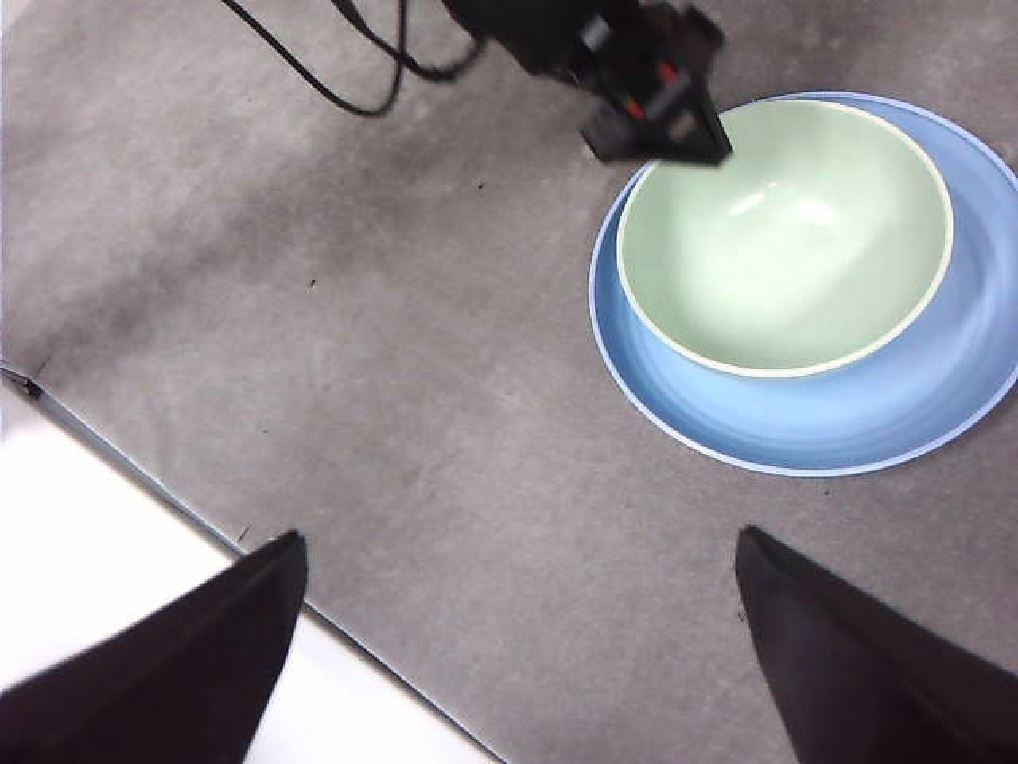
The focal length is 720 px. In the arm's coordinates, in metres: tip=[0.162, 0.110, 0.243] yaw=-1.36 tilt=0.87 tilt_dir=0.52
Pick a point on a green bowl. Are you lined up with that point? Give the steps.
Green bowl: pixel (783, 261)
Spot straight below the gripper: (691, 658)
Offset right in the picture: about 0.064 m
Offset up in the picture: about 0.189 m
Picture right, in the arm's axes = (cos(yaw), sin(yaw)) = (cos(-1.36), sin(-1.36)) = (0.209, -0.978)
Picture up, in the arm's axes = (-sin(yaw), cos(yaw)) = (0.978, 0.209)
Move = offset right * picture right + offset up * picture up = 0.064 * (0.209, -0.978) + 0.189 * (0.978, 0.209) = (0.198, -0.023) m
Goal = tip + move = (0.162, 0.110) + (0.198, -0.023) = (0.360, 0.087) m
Length of the move = sqrt(0.198^2 + (-0.023)^2) = 0.199 m
Lined up (within 0.02 m)? 0.199 >= 0.02, so no
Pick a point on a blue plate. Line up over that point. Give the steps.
Blue plate: pixel (870, 414)
Spot straight below the gripper: (691, 658)
Offset right in the picture: about 0.089 m
Offset up in the picture: about 0.102 m
Picture right, in the arm's axes = (cos(yaw), sin(yaw)) = (cos(-1.36), sin(-1.36)) = (0.209, -0.978)
Picture up, in the arm's axes = (-sin(yaw), cos(yaw)) = (0.978, 0.209)
Move = offset right * picture right + offset up * picture up = 0.089 * (0.209, -0.978) + 0.102 * (0.978, 0.209) = (0.118, -0.066) m
Goal = tip + move = (0.162, 0.110) + (0.118, -0.066) = (0.280, 0.044) m
Length of the move = sqrt(0.118^2 + (-0.066)^2) = 0.135 m
Lined up before moving (within 0.02 m)? 0.135 >= 0.02, so no
